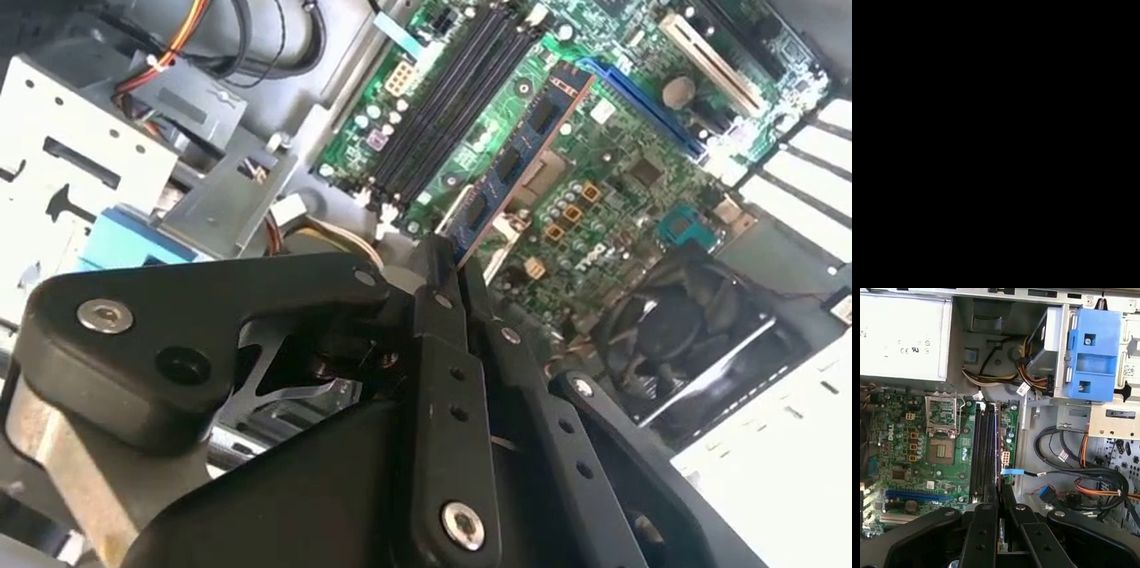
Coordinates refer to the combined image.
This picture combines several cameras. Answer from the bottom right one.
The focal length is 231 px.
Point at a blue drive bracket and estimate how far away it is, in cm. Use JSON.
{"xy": [1093, 352], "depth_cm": 21.0}
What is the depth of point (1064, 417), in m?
0.33
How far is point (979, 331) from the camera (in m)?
0.22
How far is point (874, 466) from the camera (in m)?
0.37
